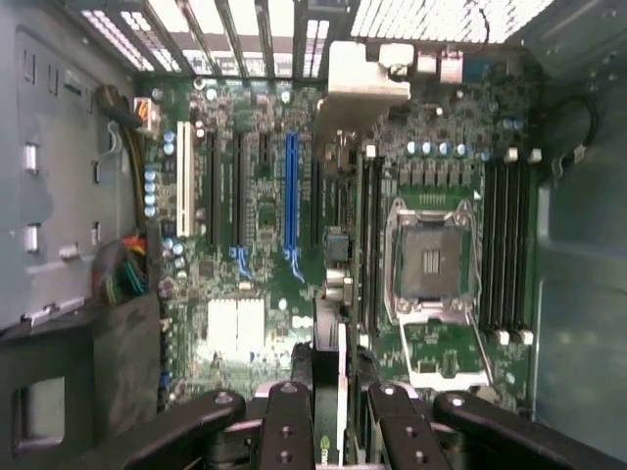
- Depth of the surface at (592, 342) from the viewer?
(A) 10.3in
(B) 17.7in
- A
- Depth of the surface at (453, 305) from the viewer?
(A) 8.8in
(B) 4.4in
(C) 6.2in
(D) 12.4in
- D
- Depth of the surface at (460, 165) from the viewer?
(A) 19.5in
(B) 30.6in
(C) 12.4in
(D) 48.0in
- C
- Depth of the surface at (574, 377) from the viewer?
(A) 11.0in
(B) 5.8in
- A
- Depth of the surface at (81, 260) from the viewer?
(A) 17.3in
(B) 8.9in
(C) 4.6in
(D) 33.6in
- B
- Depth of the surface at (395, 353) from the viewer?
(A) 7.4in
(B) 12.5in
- B
